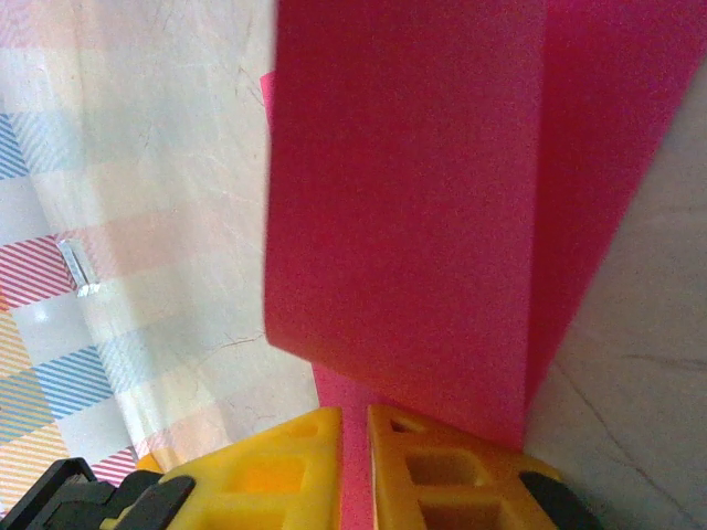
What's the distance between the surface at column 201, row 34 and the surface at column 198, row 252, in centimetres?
about 7.3 cm

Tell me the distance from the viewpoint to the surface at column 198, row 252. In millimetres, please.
about 153 mm

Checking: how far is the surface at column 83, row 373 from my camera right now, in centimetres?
about 64.1 cm

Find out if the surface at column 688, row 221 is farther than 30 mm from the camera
yes

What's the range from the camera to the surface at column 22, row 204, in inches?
about 23.7 in

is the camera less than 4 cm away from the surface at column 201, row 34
no

